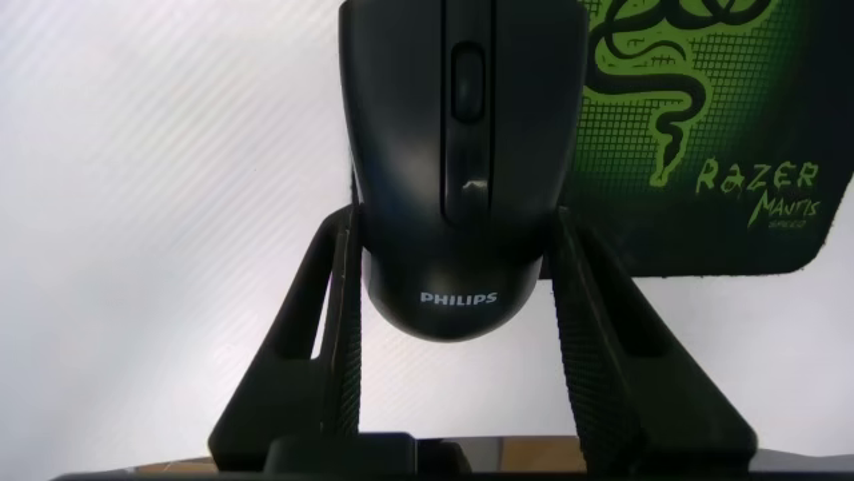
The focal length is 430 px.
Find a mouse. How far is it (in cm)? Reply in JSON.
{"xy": [463, 67], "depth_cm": 9.4}
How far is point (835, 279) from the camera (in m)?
0.267
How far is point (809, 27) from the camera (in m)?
0.206
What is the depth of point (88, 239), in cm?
20.3
